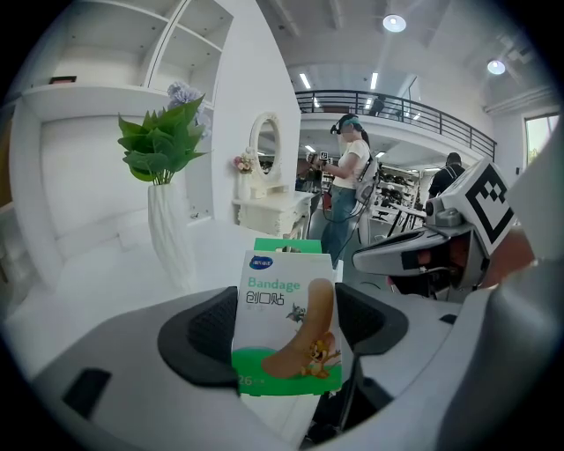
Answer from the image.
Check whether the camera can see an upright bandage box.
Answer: yes
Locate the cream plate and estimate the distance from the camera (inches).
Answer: cream plate not visible
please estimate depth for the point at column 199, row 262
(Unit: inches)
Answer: 12.5
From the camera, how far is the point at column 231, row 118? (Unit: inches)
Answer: 30.5
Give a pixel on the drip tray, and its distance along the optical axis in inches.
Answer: not in frame
